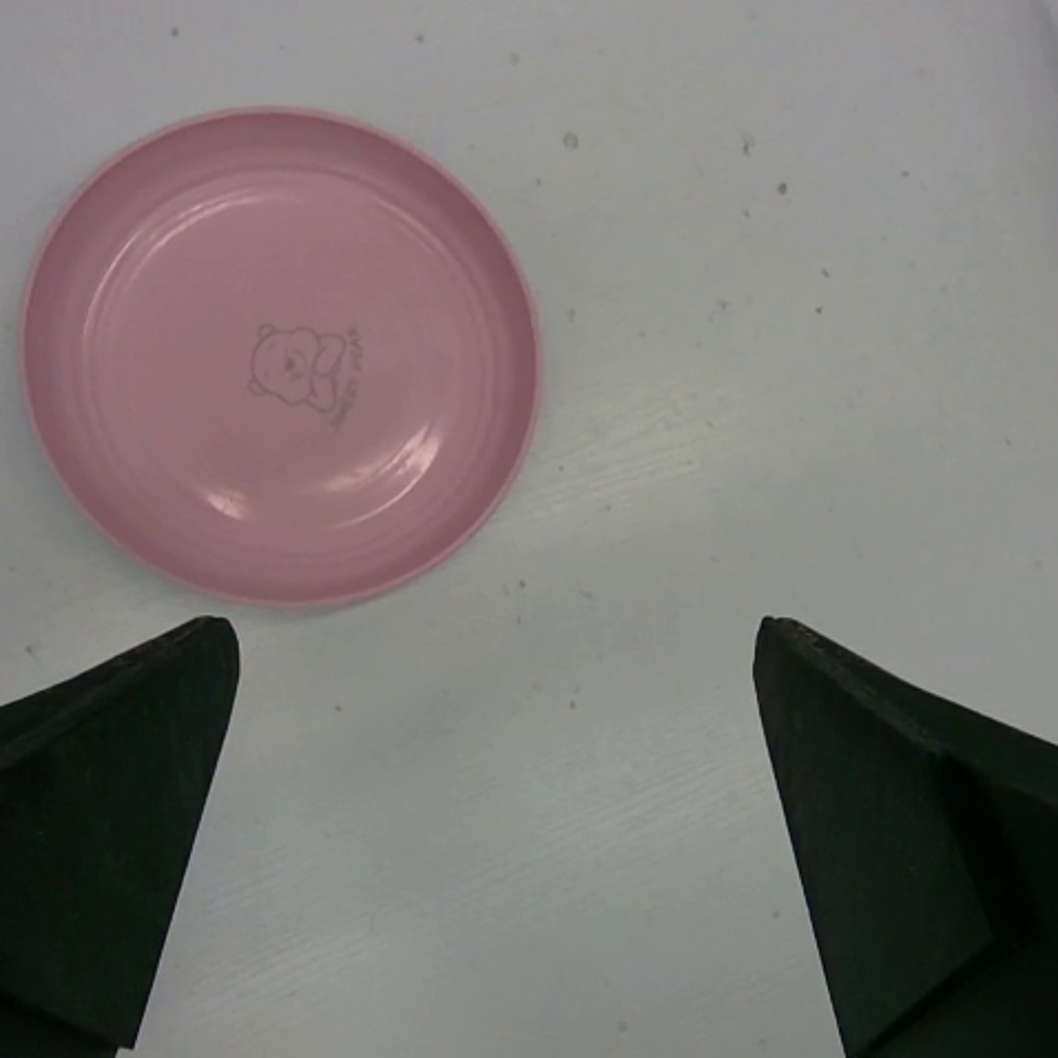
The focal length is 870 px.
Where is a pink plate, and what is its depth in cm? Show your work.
Position in the image: (282, 337)
Edges: (25, 357), (538, 357)
Apparent size = 538 − 25 = 513 px
Actual size ≈ 20.1 cm
Distance from the camera = focal length × actual size / apparent size = 870 × 20.1 / 513 = 34.1 cm
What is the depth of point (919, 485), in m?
0.432
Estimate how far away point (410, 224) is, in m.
0.372
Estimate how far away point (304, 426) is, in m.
0.363
